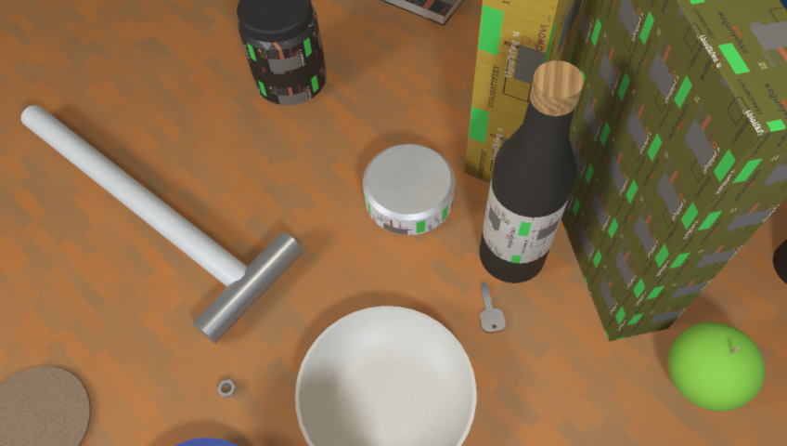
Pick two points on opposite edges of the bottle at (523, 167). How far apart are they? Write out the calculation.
Real span ≈ 5.8 cm
Edges: (495, 157), (572, 185)
Span in pixels = √((572 − 495)² + (185 − 157)²) = 82 px
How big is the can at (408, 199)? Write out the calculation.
Real span ≈ 8.7 cm
Edges: (408, 144), (408, 234)
Span in pixels = 234 − 144 = 90 px
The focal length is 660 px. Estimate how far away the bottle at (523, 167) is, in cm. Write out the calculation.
Distance = focal length × real span ÷ span in pixels = 660 × 5.8 ÷ 82 = 46.7 cm
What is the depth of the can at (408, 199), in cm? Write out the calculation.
Distance = focal length × real span ÷ span in pixels = 660 × 8.7 ÷ 90 = 63.8 cm
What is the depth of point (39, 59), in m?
0.746
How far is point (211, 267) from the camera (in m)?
0.584
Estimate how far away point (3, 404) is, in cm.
54.6
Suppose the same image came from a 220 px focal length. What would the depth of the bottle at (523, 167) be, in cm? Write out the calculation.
Distance = focal length × real span ÷ span in pixels = 220 × 5.8 ÷ 82 = 15.6 cm
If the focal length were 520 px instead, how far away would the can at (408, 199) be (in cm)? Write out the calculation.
Distance = focal length × real span ÷ span in pixels = 520 × 8.7 ÷ 90 = 50.3 cm
